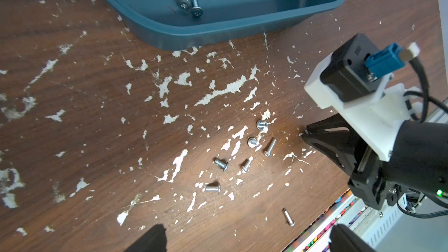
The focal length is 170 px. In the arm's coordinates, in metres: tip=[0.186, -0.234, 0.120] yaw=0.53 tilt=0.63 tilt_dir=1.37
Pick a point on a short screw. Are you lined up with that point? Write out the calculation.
Short screw: pixel (217, 161)
Where the gripper would land if lowered straight down: (203, 182)
Error right in the picture ≈ 0.014 m
Error up in the picture ≈ 0.022 m
Picture right, in the arm's axes = (cos(yaw), sin(yaw)) = (cos(0.53), sin(0.53)) = (0.863, 0.506)
Picture up, in the arm's axes = (-sin(yaw), cos(yaw)) = (-0.506, 0.863)
Move = error right × picture right + error up × picture up = 0.014 × (0.863, 0.506) + 0.022 × (-0.506, 0.863) = (0.001, 0.026) m
Goal = tip + move = (0.186, -0.234) + (0.001, 0.026) = (0.187, -0.208) m
Distance to move = √(0.001² + 0.026²) = 0.026 m
Lined up (within 0.02 m)? 0.026 ≥ 0.02, so no
